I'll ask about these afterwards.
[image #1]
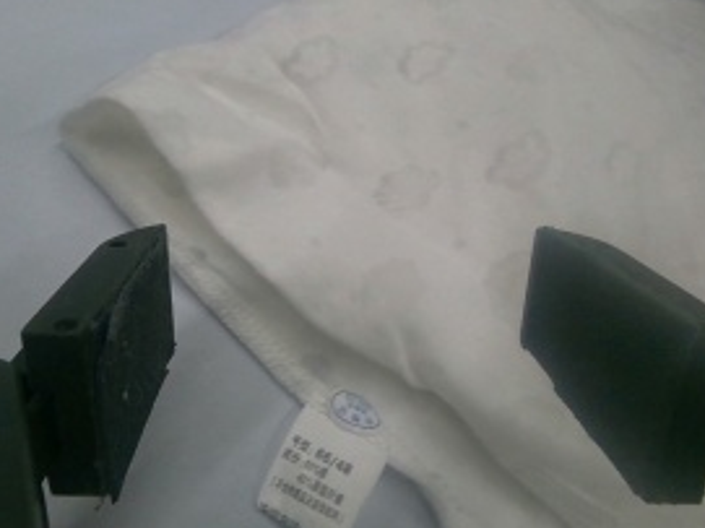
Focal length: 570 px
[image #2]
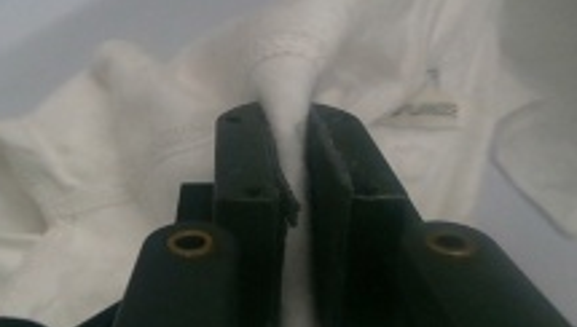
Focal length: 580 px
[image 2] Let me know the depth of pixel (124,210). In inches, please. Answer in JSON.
{"estimate_in": 7.1}

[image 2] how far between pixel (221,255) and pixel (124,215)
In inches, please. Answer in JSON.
{"estimate_in": 4.6}

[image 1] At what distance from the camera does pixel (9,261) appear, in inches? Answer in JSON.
{"estimate_in": 4.7}

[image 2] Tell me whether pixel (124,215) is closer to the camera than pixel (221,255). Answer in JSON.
{"estimate": false}

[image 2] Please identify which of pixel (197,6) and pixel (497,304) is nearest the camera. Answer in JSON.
{"estimate": "pixel (497,304)"}

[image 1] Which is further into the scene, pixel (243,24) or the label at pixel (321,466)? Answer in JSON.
{"estimate": "pixel (243,24)"}

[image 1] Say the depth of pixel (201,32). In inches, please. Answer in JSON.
{"estimate_in": 6.7}

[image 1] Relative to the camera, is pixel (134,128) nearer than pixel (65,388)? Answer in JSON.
{"estimate": false}

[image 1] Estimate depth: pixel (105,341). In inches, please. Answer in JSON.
{"estimate_in": 2.6}

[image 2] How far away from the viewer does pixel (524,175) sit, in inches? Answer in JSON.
{"estimate_in": 11.9}

